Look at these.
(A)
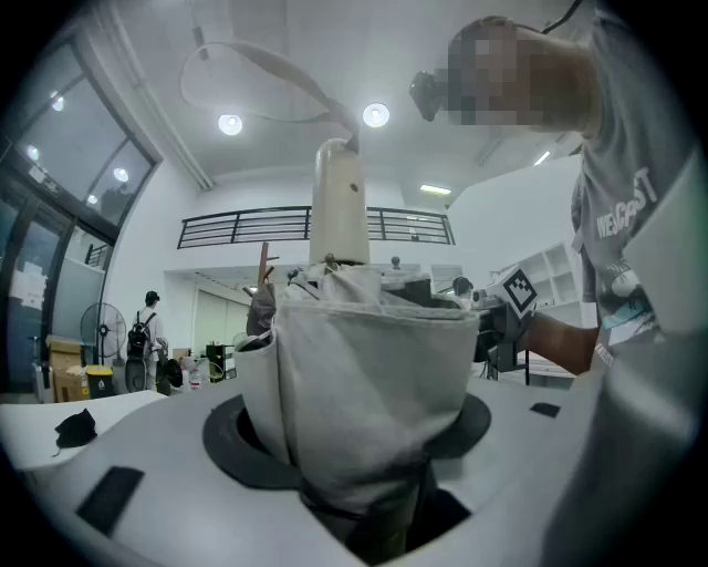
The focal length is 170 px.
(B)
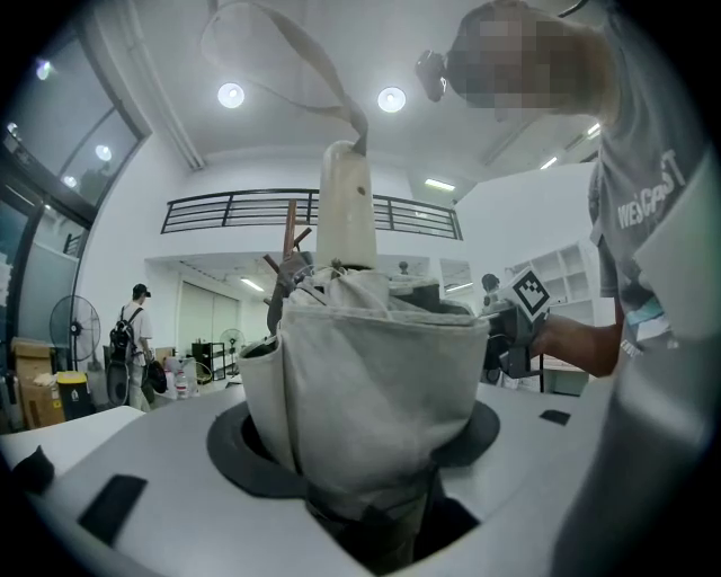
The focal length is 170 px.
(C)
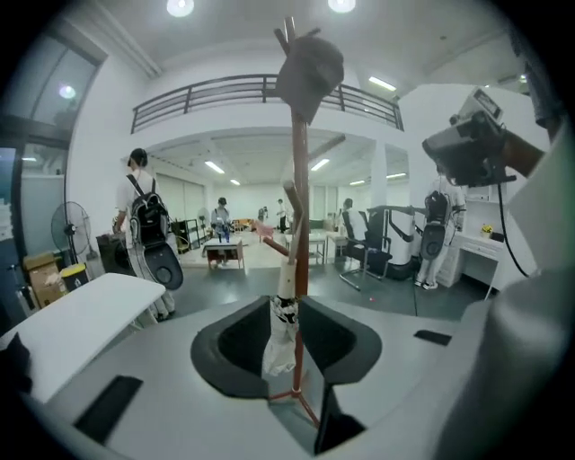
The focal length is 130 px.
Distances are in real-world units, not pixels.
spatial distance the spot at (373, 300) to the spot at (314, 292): 2.5 ft
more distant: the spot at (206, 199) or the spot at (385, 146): The spot at (206, 199)
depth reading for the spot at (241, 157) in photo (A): 9.1 ft
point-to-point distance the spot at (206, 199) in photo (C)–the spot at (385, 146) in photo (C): 20.4 ft
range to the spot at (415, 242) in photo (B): 9.1 ft
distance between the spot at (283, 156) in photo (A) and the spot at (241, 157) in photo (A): 3.3 ft
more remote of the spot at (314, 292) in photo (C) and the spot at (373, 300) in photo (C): The spot at (314, 292) in photo (C)
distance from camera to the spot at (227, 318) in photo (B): 15.3 ft
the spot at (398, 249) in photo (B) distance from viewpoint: 8.8 ft
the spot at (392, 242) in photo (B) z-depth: 8.8 ft
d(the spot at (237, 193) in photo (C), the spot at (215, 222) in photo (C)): 9.6 ft
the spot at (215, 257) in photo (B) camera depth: 7.4 ft
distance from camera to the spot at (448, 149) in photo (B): 9.2 ft
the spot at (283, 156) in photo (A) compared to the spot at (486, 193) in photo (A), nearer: The spot at (486, 193) in photo (A)
